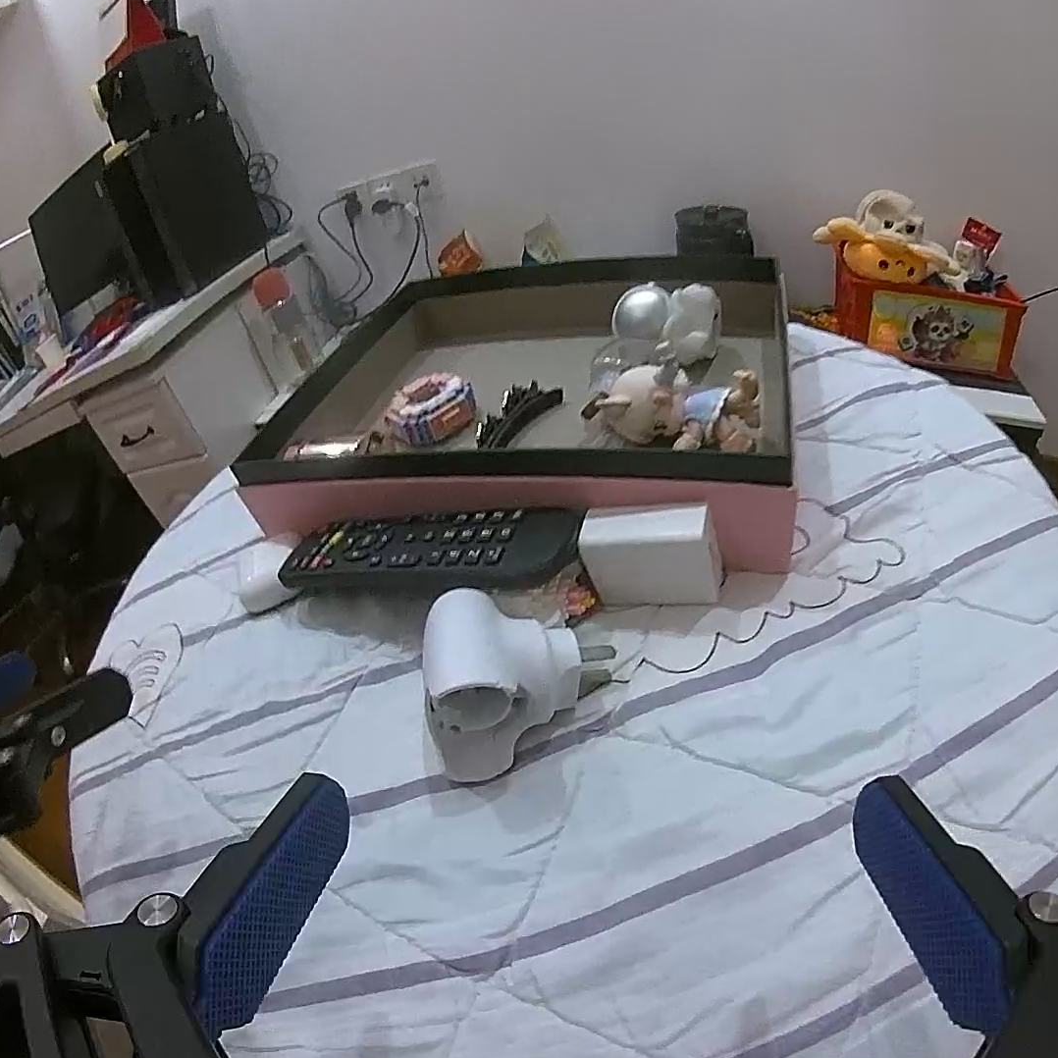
**gripper aperture needed for the white charger block @ (660, 555)? [millimetres]**
53mm

**Please give distance of the box @ (502, 329) from the remote @ (491, 546). [millimetres]**
274mm

**Depth-wise, which is further back, the remote @ (491, 546) or the box @ (502, 329)?**
the box

